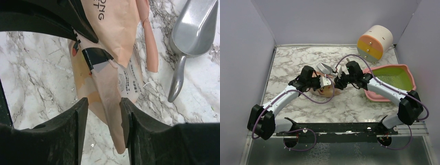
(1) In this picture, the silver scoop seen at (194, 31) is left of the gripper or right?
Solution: Right
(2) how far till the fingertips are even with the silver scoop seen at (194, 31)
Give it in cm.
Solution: Approx. 19.3cm
